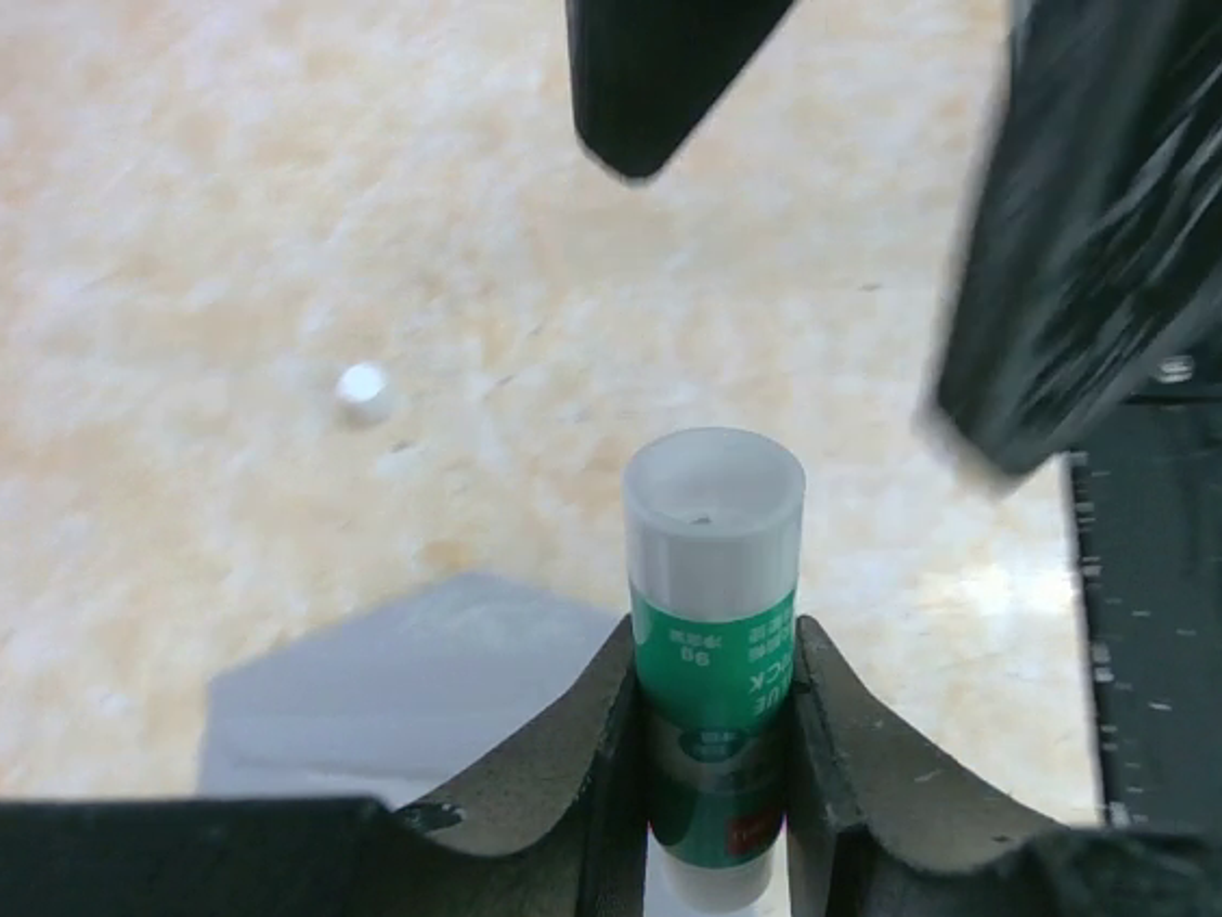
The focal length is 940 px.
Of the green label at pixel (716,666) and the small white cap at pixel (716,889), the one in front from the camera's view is the green label.
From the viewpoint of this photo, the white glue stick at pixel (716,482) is 10.1cm away.
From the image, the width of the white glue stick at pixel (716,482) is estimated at 1.9cm.
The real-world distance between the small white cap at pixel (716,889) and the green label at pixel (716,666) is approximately 4.3cm.
